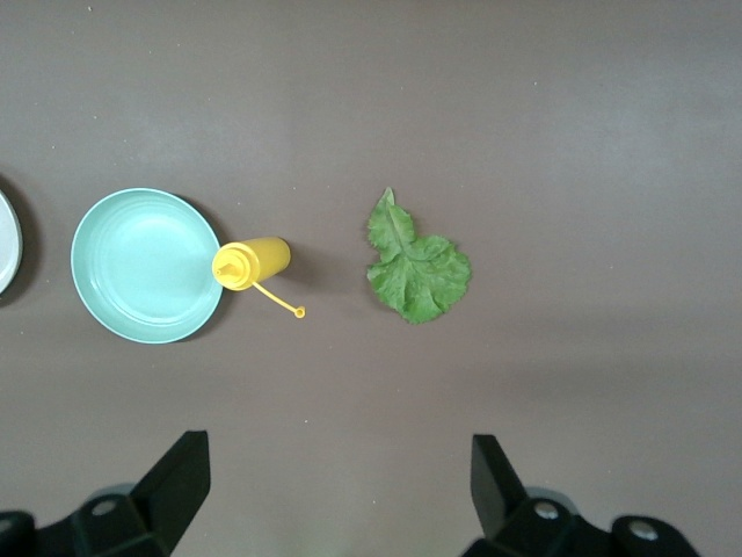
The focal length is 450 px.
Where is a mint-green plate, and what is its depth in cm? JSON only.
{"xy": [145, 248], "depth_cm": 58.0}
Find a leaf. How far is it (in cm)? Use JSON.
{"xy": [421, 275], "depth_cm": 56.6}
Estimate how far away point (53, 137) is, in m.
0.57
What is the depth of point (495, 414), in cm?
59.8
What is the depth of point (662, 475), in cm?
60.0
